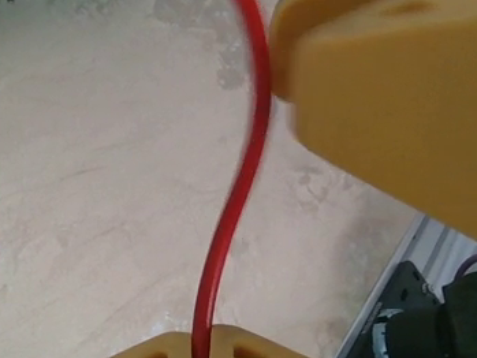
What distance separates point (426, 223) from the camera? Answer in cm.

62.5 cm.

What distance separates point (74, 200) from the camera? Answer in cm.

34.6 cm.

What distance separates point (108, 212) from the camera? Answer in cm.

35.9 cm.

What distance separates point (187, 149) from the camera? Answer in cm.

42.9 cm.

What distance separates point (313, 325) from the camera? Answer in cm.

44.8 cm.

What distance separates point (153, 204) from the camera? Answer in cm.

38.7 cm.

